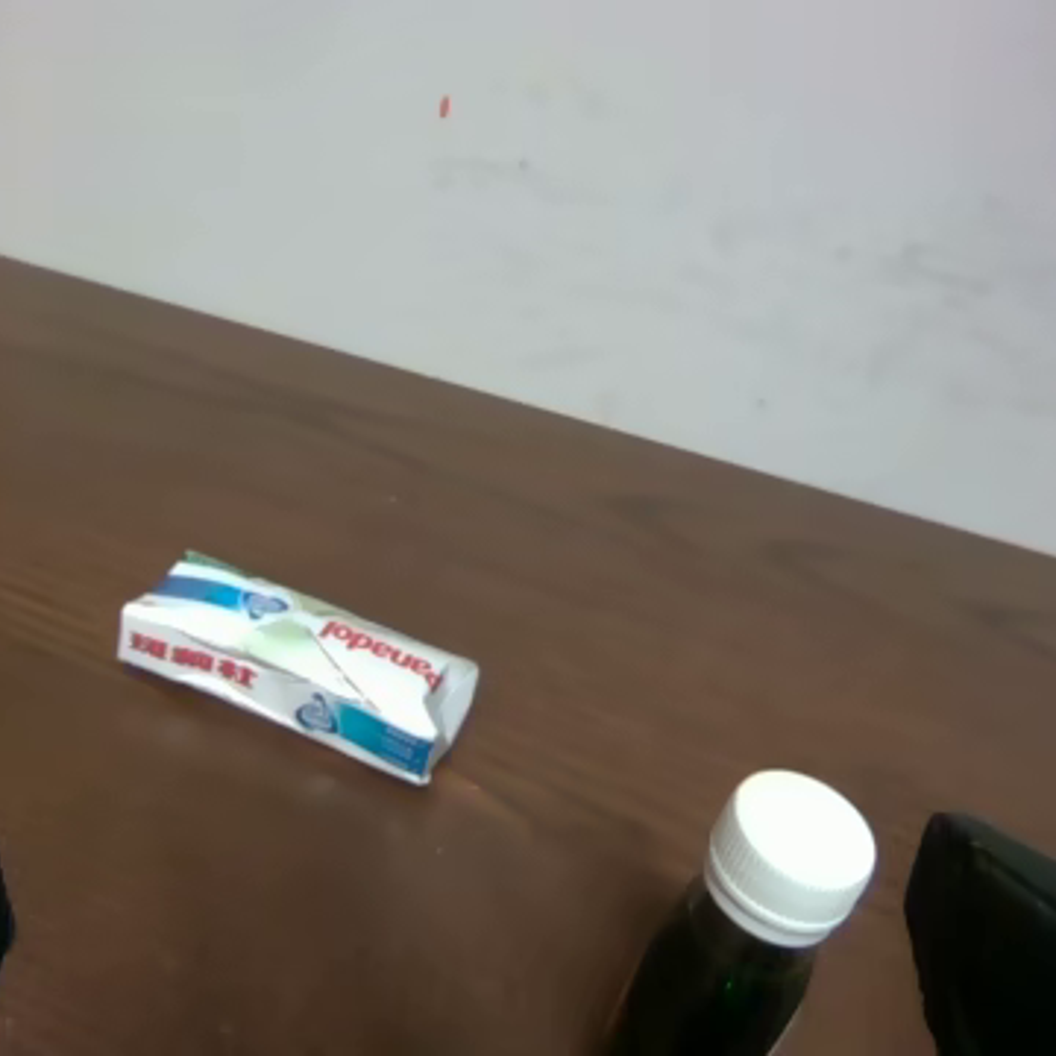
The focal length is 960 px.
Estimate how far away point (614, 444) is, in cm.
59.5
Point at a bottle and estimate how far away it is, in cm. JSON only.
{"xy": [717, 984], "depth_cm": 19.3}
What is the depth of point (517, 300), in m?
0.59
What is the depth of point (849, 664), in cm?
43.8
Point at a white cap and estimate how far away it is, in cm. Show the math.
Pixel: (790, 840)
Endpoints: (748, 928), (828, 788)
Size in the image = √((828 − 748)² + (928 − 788)²) = 161 px
True size ≈ 3.3 cm
Depth = focal length × true size / size in the image = 960 × 3.3 / 161 = 19.7 cm
